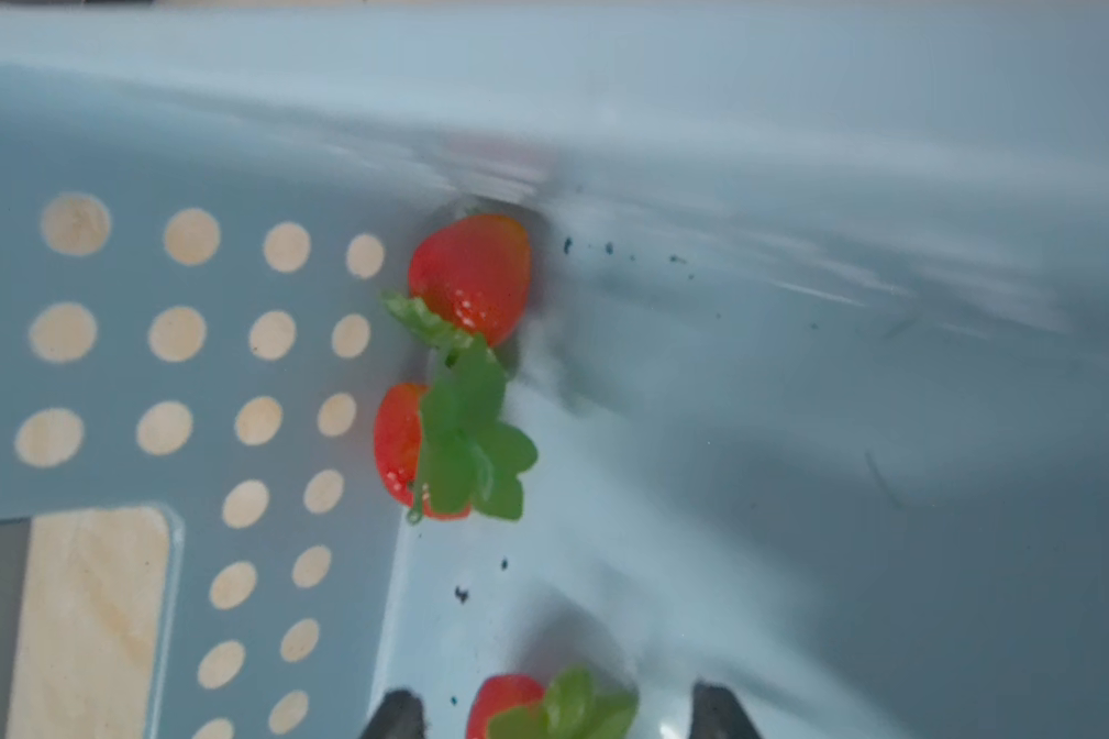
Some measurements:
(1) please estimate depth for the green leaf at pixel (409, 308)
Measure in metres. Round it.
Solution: 0.13 metres.
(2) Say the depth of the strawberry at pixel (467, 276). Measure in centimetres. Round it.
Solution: 13 centimetres.
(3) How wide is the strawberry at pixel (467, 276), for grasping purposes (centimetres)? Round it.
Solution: 2 centimetres.
